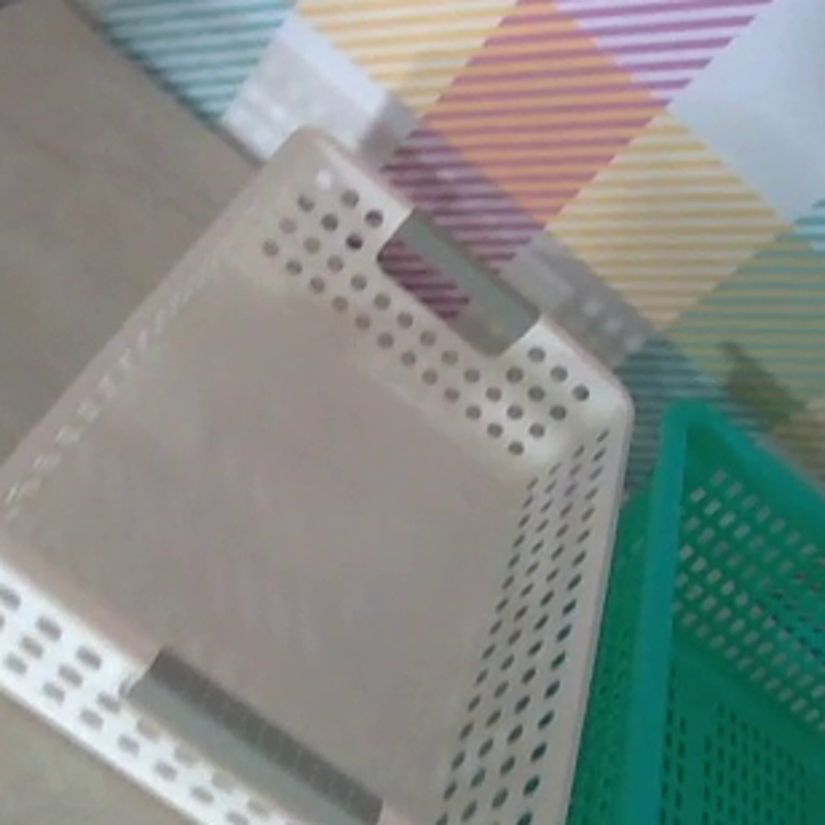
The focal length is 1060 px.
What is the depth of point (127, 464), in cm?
42.3
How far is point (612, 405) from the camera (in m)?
0.51
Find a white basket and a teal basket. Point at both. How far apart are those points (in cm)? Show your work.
White basket: at (285, 563), depth ≈ 44.3 cm
Teal basket: at (796, 711), depth ≈ 57.7 cm
Gap across the image ≈ 29.3 cm
Depth gap = 57.7 - 44.3 = 13.4 cm
Distance = √(gap across the image² + depth gap²) = √(29.3² + 13.4²) = 32.2 cm
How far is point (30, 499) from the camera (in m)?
0.39
